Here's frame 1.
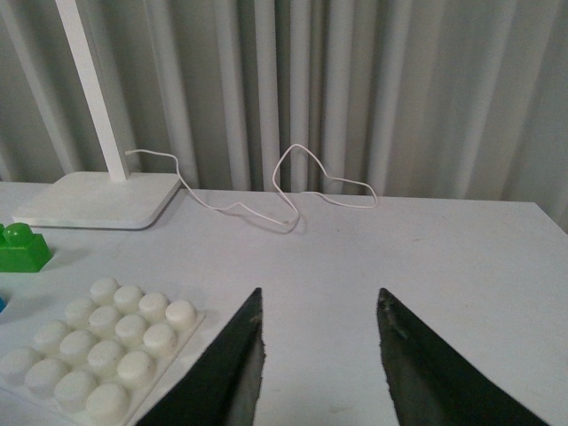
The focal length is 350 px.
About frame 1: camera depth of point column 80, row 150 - 665 mm
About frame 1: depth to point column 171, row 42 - 527 mm
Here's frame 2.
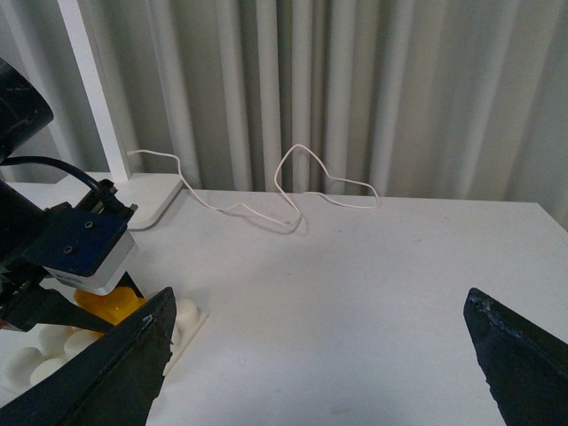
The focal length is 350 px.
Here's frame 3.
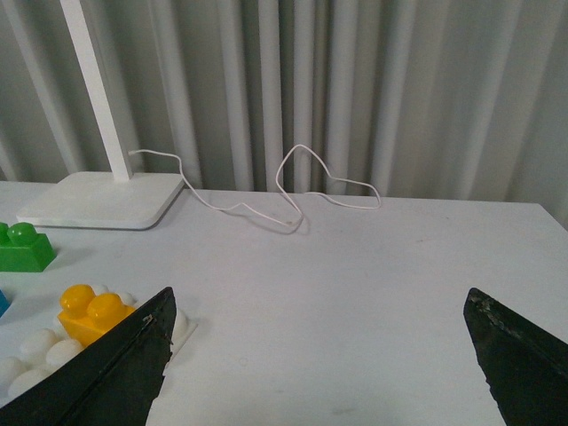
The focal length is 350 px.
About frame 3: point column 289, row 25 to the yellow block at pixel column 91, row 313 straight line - 446 mm
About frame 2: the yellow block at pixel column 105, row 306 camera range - 275 mm
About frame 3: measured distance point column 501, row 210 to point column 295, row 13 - 423 mm
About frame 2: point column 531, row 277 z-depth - 406 mm
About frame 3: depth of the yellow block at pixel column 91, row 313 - 275 mm
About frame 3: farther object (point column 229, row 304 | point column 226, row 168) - point column 226, row 168
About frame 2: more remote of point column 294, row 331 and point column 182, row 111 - point column 182, row 111
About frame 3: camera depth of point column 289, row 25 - 502 mm
